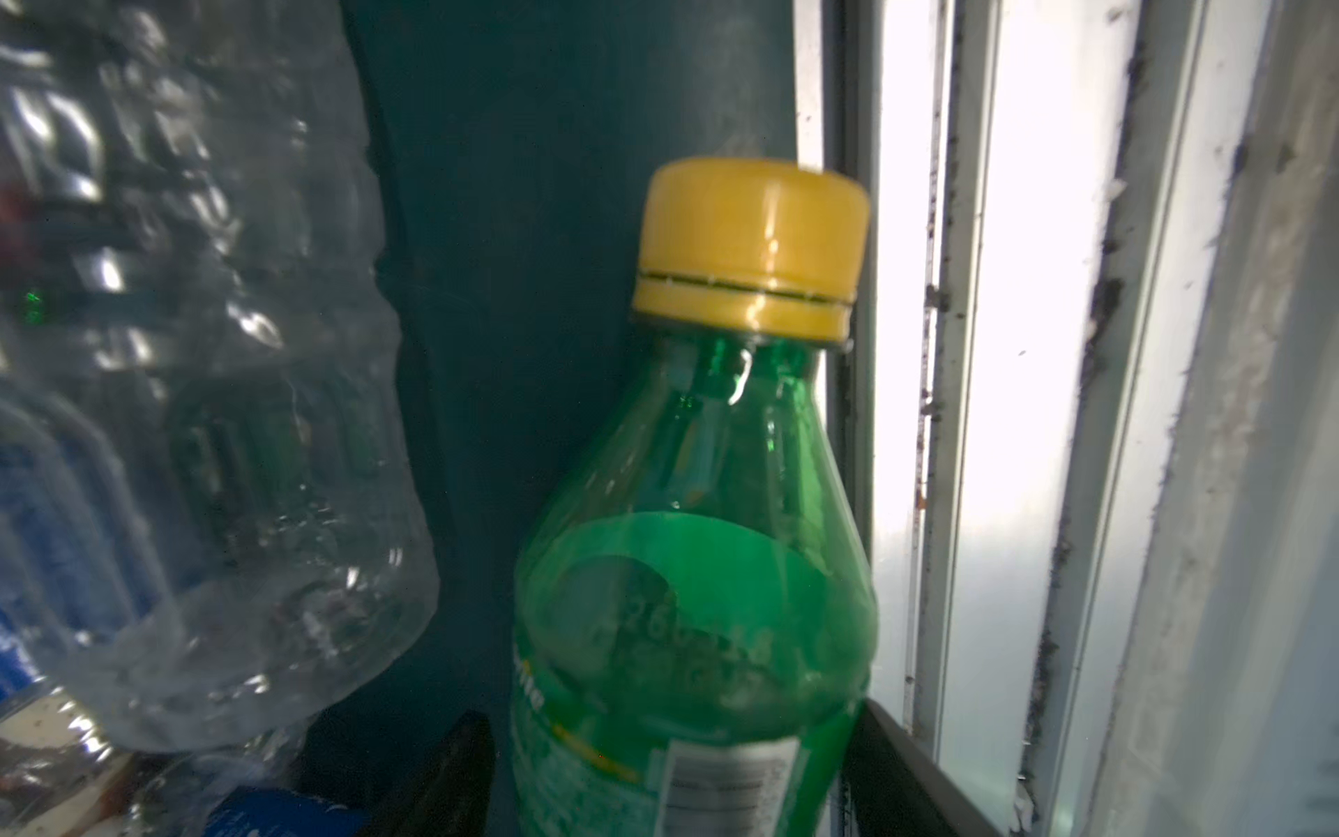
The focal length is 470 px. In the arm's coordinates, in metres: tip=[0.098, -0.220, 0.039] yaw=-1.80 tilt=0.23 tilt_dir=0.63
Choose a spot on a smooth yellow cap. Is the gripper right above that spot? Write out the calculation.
Smooth yellow cap: pixel (750, 259)
Going straight down, the gripper lands at: (675, 632)
Offset right in the image: about 0.014 m
Offset up in the image: about 0.081 m
Image right, in the arm's axes = (cos(yaw), sin(yaw)) = (cos(-1.80), sin(-1.80)) = (-0.227, -0.974)
Image up, in the arm's axes = (-sin(yaw), cos(yaw)) = (0.974, -0.227)
Move = offset right * image right + offset up * image up = 0.014 * (-0.227, -0.974) + 0.081 * (0.974, -0.227) = (0.076, -0.032) m
Target = tip + move = (0.098, -0.220) + (0.076, -0.032) = (0.174, -0.252) m
Distance to move = sqrt(0.076^2 + (-0.032)^2) = 0.082 m
Lined up (within 0.02 m)? 0.082 >= 0.02, so no
